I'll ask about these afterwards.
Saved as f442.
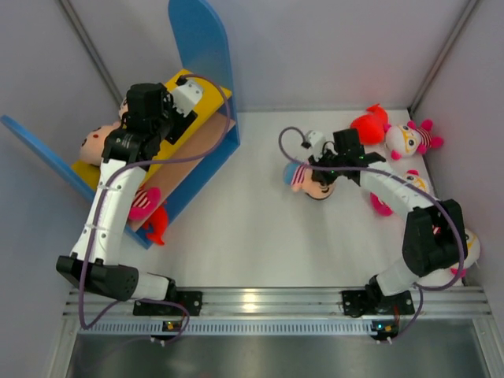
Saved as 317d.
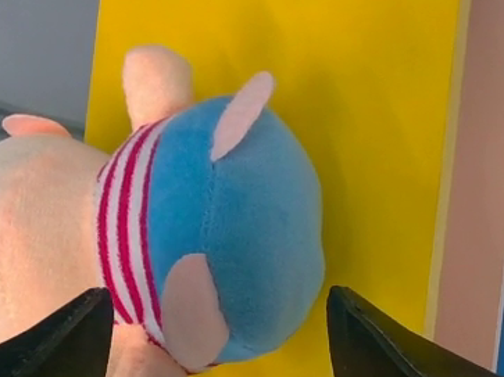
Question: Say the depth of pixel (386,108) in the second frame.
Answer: 20.7 centimeters

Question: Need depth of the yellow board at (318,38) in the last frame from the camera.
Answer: 22.7 centimeters

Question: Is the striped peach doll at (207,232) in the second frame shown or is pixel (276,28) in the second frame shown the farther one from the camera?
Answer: Pixel (276,28) in the second frame shown

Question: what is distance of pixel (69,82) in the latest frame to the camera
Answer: 60.0 centimeters

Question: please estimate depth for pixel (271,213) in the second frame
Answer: 16.5 centimeters

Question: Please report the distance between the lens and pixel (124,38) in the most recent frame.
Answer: 29.6 centimeters

